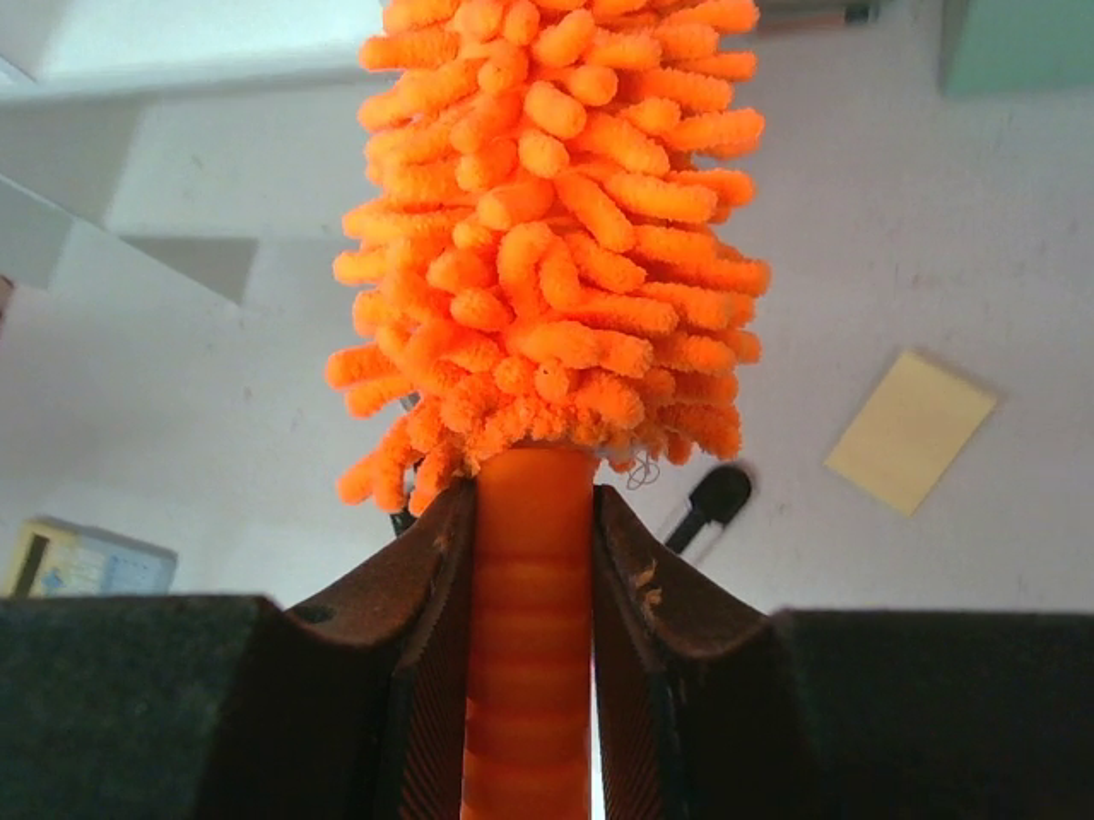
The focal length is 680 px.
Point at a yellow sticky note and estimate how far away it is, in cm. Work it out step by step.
Pixel: (925, 410)
Opposite edges: (867, 491), (952, 373)
Apparent size = sqrt((952 - 867)^2 + (491 - 373)^2) = 145 px
Actual size: about 7.6 cm
Depth = focal length * actual size / apparent size = 680 * 7.6 / 145 = 35.6 cm
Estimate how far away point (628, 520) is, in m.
0.118
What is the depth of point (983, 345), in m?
0.361
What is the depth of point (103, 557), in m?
0.510
